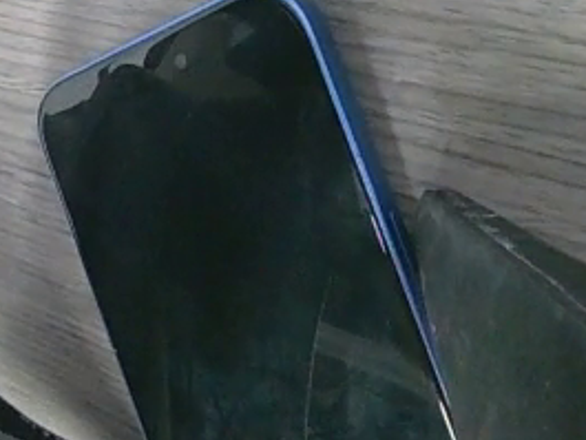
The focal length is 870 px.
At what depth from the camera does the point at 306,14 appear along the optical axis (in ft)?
0.504

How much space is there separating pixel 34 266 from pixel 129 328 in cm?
3.4

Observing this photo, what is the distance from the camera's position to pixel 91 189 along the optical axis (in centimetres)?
18.3

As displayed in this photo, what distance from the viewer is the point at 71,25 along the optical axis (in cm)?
18.4

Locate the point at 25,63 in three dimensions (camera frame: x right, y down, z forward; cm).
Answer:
(-6.2, -3.6, 19.2)

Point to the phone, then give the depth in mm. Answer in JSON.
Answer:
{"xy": [255, 308], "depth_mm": 169}

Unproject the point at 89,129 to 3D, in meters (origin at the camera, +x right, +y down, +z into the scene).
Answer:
(-0.043, -0.019, 0.181)

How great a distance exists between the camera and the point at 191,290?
176 millimetres

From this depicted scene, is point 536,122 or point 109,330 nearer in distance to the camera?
point 536,122

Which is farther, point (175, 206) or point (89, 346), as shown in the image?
point (89, 346)

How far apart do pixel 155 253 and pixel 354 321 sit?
4.4 cm

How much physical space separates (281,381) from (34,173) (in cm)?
7.6

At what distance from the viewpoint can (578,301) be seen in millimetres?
99

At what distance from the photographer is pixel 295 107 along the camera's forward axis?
0.517 feet

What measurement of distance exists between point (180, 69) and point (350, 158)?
0.127ft

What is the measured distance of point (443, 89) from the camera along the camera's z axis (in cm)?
15.1

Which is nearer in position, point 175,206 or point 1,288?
point 175,206

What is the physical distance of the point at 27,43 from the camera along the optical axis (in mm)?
190
